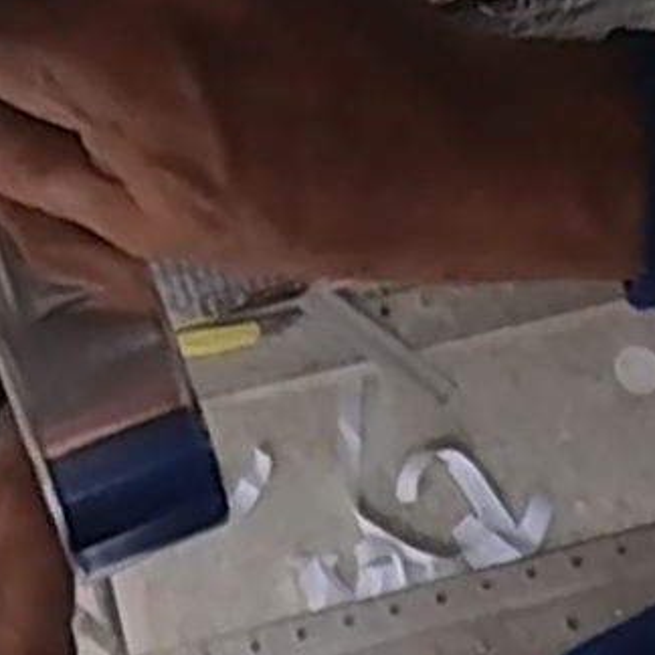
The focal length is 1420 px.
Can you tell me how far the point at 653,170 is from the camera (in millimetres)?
320

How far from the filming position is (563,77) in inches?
13.15

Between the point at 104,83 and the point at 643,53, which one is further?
the point at 643,53

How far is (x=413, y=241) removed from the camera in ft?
1.086

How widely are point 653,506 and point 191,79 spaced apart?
2531 mm

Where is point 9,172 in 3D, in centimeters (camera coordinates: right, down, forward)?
(-8.0, -3.9, 35.5)

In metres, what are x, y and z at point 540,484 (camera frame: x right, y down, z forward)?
(0.413, 0.301, 2.802)

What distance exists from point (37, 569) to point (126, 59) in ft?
0.586

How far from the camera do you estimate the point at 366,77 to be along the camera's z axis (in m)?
0.315

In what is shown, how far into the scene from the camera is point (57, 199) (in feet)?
1.156

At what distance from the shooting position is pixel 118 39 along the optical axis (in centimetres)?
30.2

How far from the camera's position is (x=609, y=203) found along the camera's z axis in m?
0.330

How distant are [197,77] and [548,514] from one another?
2582mm

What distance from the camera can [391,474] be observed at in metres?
2.864

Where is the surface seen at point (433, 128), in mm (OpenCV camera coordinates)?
(24, -45, 317)

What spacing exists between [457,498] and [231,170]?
2575 millimetres

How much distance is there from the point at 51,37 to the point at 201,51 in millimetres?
33

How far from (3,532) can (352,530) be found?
2421mm

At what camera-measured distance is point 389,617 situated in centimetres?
151.2
